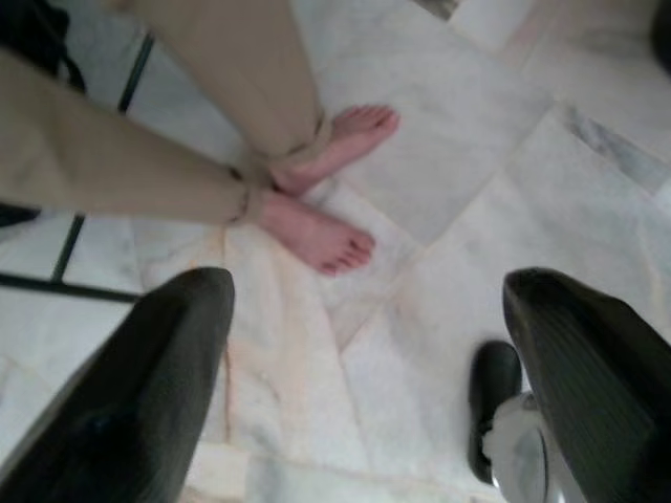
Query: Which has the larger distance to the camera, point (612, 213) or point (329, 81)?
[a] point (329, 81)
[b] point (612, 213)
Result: a
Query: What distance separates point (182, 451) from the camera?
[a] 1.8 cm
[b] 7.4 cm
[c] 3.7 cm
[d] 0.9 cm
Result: b
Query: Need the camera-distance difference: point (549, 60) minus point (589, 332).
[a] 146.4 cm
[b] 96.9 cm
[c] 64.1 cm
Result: c
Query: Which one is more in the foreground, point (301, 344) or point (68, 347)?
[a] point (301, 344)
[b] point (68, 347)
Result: a
